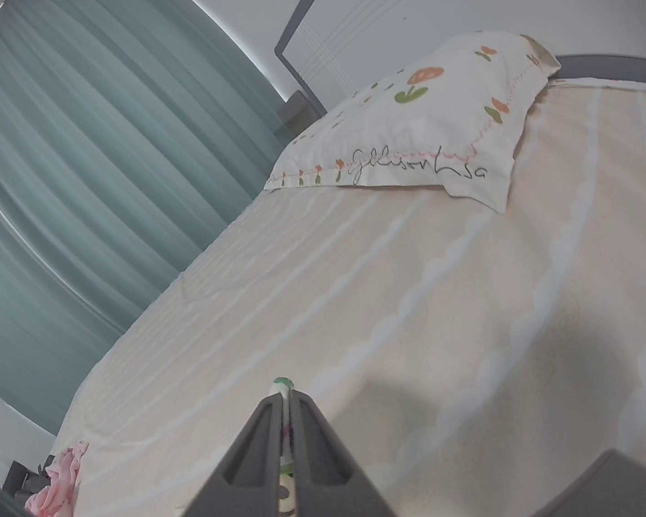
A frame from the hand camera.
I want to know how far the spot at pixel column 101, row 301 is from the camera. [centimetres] 99.1
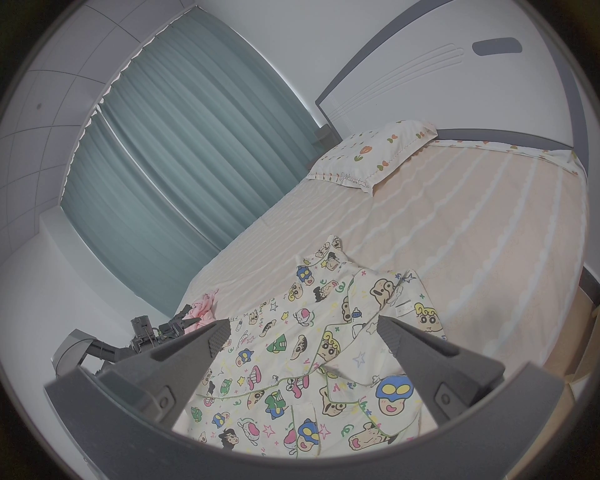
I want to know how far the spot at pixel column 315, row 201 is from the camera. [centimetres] 75.5
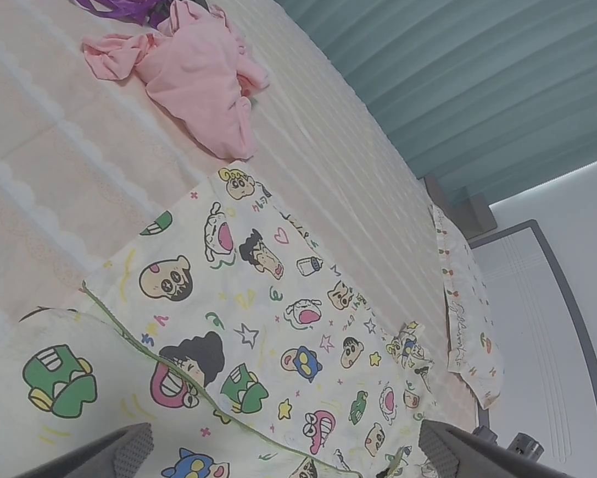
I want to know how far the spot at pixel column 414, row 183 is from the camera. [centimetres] 123.5
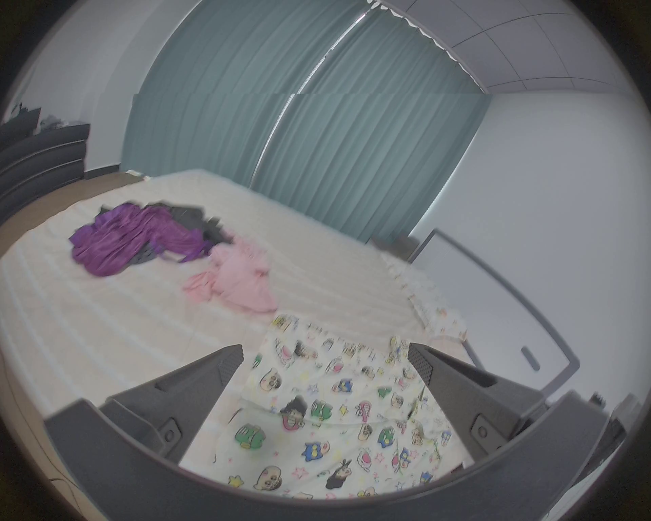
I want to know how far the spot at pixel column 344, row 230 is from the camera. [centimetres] 175.7
